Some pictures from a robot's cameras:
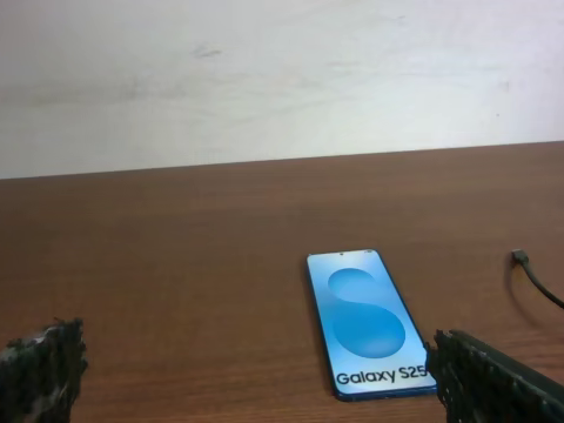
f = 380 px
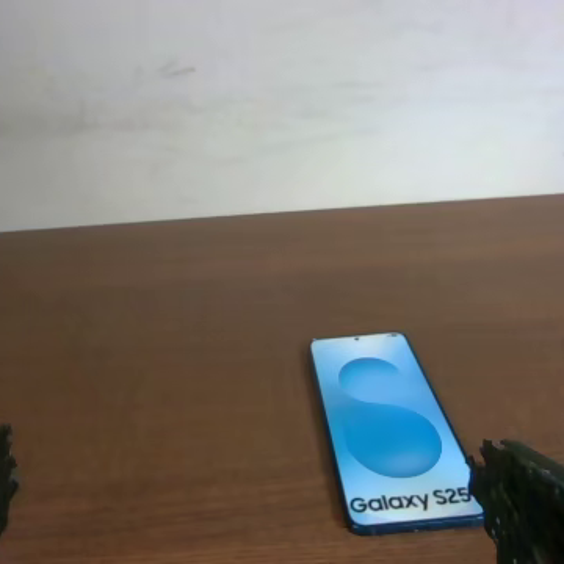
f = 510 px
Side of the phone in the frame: right.
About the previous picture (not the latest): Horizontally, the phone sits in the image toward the right.
